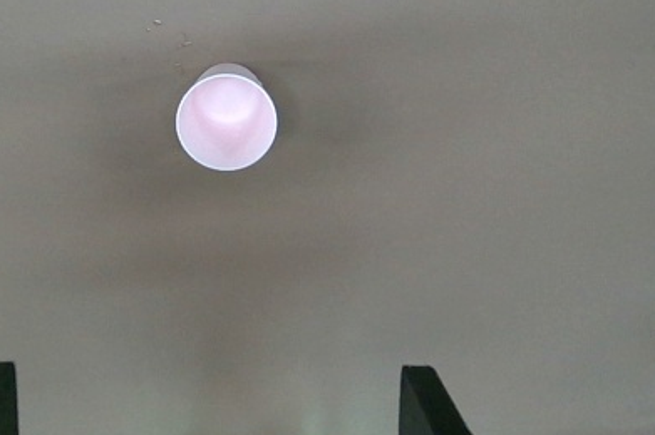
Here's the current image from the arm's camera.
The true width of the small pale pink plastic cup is 3.1 in.
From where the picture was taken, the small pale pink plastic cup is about 21.1 in away.
